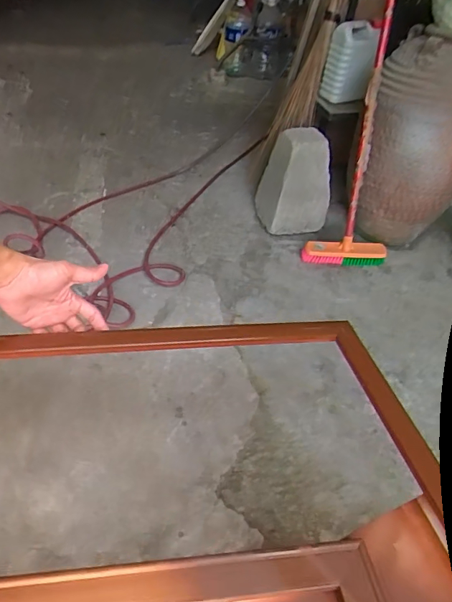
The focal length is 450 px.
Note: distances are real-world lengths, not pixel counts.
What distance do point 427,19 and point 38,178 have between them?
1.52 meters

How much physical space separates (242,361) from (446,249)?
93.1cm

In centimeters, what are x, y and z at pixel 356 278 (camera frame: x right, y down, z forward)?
(41.2, -7.2, 147.4)

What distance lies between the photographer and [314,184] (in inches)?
61.05

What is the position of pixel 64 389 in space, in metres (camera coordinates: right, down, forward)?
(-0.390, 0.212, 1.051)

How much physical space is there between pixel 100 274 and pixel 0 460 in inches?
23.71

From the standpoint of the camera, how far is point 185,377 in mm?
1114

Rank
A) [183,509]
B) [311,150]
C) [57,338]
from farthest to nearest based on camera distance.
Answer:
[311,150]
[183,509]
[57,338]

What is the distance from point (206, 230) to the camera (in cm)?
160.9

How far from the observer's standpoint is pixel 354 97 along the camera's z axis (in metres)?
1.68

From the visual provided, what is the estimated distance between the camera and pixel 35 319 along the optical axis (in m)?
0.56

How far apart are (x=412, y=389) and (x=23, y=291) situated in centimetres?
101.3

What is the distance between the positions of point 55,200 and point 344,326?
1.31m

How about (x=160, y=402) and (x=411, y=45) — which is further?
(x=411, y=45)

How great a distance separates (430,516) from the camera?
0.47 meters

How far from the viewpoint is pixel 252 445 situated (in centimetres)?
99.9

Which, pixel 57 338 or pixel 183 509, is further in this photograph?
pixel 183 509

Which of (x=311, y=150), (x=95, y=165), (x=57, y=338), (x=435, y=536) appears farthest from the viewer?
(x=95, y=165)

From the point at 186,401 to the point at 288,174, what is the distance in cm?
89.7

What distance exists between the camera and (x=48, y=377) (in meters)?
1.07

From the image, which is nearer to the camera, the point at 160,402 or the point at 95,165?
the point at 160,402

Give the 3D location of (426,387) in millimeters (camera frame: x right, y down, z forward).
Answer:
(508, 221, 1191)

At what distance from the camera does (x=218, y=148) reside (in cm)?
214.4
